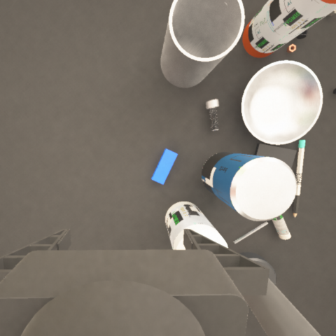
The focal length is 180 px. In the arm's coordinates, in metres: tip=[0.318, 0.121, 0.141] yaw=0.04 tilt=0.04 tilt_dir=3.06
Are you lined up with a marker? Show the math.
Marker: at (281, 227)
Spot straight below the gripper: (136, 187)
Offset right in the picture ≈ 0.248 m
Offset up in the picture ≈ -0.062 m
Picture right, in the arm's axes = (cos(yaw), sin(yaw)) = (cos(0.04), sin(0.04)) = (0.999, 0.040)
Picture up, in the arm's axes = (-sin(yaw), cos(yaw)) = (-0.040, 0.999)
Move = offset right * picture right + offset up * picture up = 0.248 * (0.999, 0.040) + (-0.062) * (-0.040, 0.999) = (0.250, -0.052) m
Target = tip + move = (0.318, 0.121) + (0.250, -0.052) = (0.568, 0.069) m
Length of the move = sqrt(0.250^2 + (-0.052)^2) = 0.255 m
Lined up (within 0.02 m)? 0.255 >= 0.02, so no
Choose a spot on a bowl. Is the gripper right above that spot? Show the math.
Bowl: at (282, 102)
Spot straight below the gripper: (136, 187)
Offset right in the picture ≈ 0.232 m
Offset up in the picture ≈ 0.144 m
Picture right, in the arm's axes = (cos(yaw), sin(yaw)) = (cos(0.04), sin(0.04)) = (0.999, 0.040)
Picture up, in the arm's axes = (-sin(yaw), cos(yaw)) = (-0.040, 0.999)
Move = offset right * picture right + offset up * picture up = 0.232 * (0.999, 0.040) + 0.144 * (-0.040, 0.999) = (0.226, 0.153) m
Target = tip + move = (0.318, 0.121) + (0.226, 0.153) = (0.544, 0.274) m
Length of the move = sqrt(0.226^2 + 0.153^2) = 0.273 m
Lined up (within 0.02 m)? 0.273 >= 0.02, so no
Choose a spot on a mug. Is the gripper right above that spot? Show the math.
Mug: at (199, 38)
Spot straight below the gripper: (136, 187)
Offset right in the picture ≈ 0.094 m
Offset up in the picture ≈ 0.234 m
Picture right, in the arm's axes = (cos(yaw), sin(yaw)) = (cos(0.04), sin(0.04)) = (0.999, 0.040)
Picture up, in the arm's axes = (-sin(yaw), cos(yaw)) = (-0.040, 0.999)
Move = offset right * picture right + offset up * picture up = 0.094 * (0.999, 0.040) + 0.234 * (-0.040, 0.999) = (0.085, 0.238) m
Target = tip + move = (0.318, 0.121) + (0.085, 0.238) = (0.403, 0.359) m
Length of the move = sqrt(0.085^2 + 0.238^2) = 0.253 m
Lined up (within 0.02 m)? 0.253 >= 0.02, so no
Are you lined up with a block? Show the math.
Block: at (164, 166)
Spot straight below the gripper: (136, 187)
Offset right in the picture ≈ 0.046 m
Offset up in the picture ≈ 0.040 m
Picture right, in the arm's axes = (cos(yaw), sin(yaw)) = (cos(0.04), sin(0.04)) = (0.999, 0.040)
Picture up, in the arm's axes = (-sin(yaw), cos(yaw)) = (-0.040, 0.999)
Move = offset right * picture right + offset up * picture up = 0.046 * (0.999, 0.040) + 0.040 * (-0.040, 0.999) = (0.044, 0.042) m
Target = tip + move = (0.318, 0.121) + (0.044, 0.042) = (0.362, 0.163) m
Length of the move = sqrt(0.044^2 + 0.042^2) = 0.061 m
Lined up (within 0.02 m)? 0.061 >= 0.02, so no
